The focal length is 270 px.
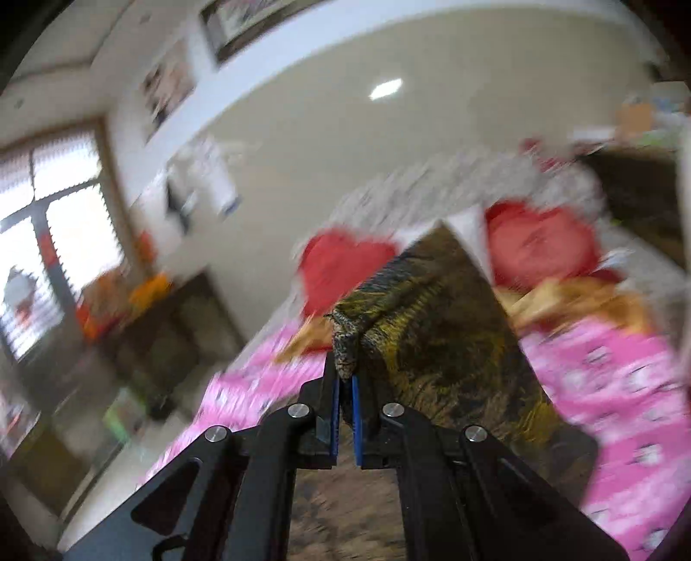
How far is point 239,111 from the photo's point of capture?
115.9cm

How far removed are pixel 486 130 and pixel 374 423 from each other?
1236mm

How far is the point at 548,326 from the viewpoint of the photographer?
407 mm

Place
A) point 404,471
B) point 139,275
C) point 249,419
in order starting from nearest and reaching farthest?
point 404,471, point 249,419, point 139,275

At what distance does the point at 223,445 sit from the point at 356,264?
820mm

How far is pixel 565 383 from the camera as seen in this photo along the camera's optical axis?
10.42 inches

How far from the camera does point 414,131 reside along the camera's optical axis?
989 mm

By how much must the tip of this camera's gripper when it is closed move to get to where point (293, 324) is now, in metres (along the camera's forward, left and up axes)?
(0.741, 0.179, -0.079)

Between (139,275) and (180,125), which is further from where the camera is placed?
(139,275)

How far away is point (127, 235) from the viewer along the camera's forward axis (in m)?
1.814

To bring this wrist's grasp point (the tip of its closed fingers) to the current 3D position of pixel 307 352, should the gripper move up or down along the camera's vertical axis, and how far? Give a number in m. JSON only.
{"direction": "down", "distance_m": 0.098}

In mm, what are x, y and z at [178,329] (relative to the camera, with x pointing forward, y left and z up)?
(1915, 1433, -342)

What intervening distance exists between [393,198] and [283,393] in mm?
756

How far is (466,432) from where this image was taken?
2.55 inches

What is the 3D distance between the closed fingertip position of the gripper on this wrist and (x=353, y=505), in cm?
28.1

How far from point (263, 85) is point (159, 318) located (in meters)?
1.546

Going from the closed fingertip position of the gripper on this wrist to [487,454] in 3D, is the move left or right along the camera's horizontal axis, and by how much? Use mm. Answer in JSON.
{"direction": "right", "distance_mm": 38}

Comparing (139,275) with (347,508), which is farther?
(139,275)

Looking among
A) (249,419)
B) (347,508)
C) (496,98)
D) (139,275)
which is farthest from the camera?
(139,275)

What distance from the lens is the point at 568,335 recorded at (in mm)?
380

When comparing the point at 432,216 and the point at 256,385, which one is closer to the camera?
the point at 256,385

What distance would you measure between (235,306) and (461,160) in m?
1.734

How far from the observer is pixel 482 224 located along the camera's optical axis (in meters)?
0.770

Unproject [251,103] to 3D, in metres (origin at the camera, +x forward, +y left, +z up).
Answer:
(1.120, 0.522, 1.019)

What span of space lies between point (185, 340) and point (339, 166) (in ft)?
6.138

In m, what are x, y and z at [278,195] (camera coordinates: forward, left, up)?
(1.347, 0.369, 0.513)

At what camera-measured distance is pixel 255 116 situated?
115.5 centimetres
